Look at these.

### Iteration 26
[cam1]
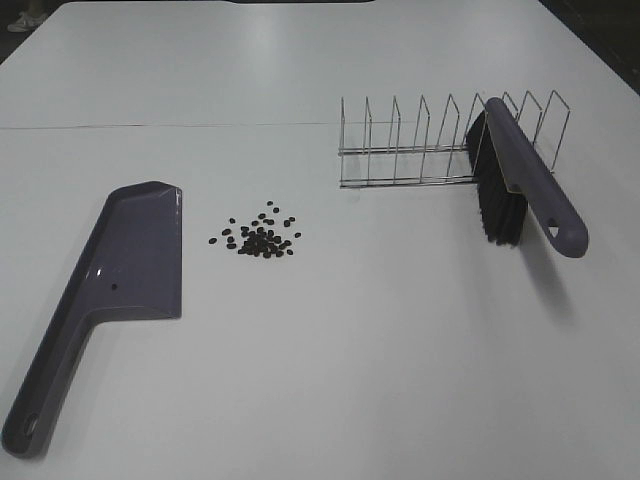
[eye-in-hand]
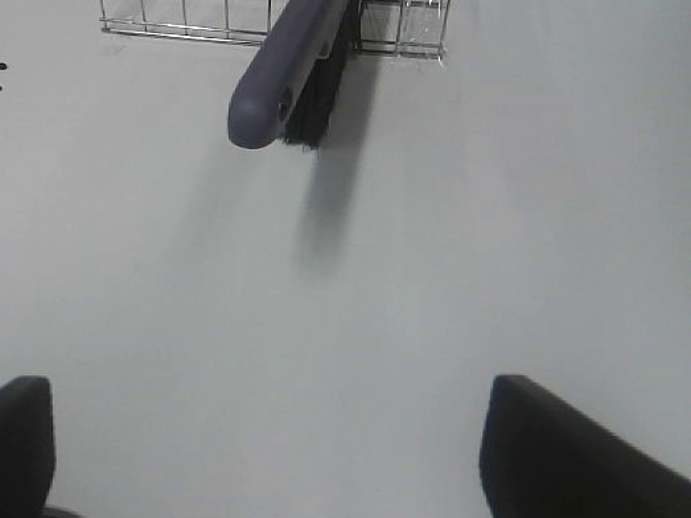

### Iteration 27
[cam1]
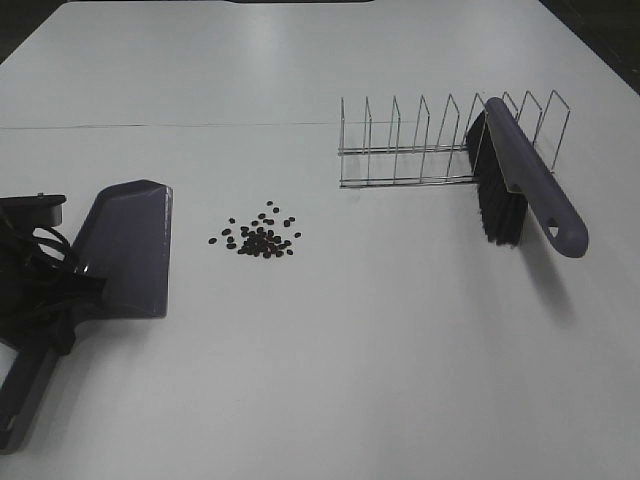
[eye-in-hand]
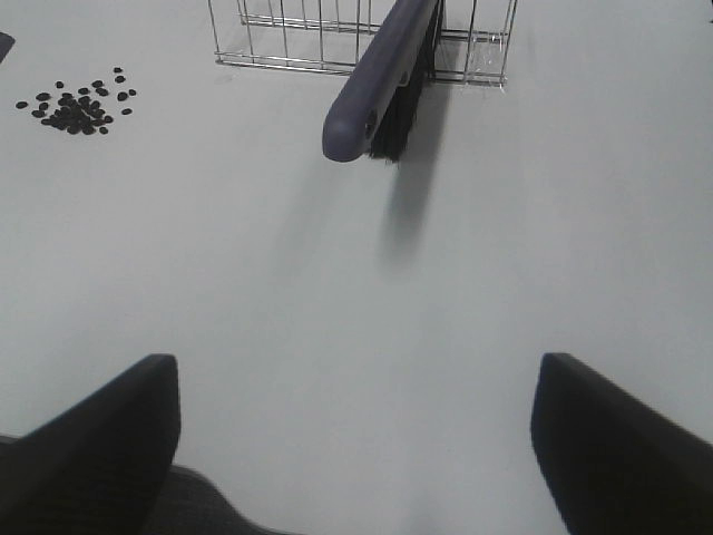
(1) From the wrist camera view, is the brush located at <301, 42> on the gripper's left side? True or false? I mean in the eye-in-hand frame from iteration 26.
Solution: false
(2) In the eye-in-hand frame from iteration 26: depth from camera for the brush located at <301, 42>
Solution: About 0.36 m.
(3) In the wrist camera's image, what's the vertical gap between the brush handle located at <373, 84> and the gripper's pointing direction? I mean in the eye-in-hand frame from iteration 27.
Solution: 0.04 m up in the wrist view.
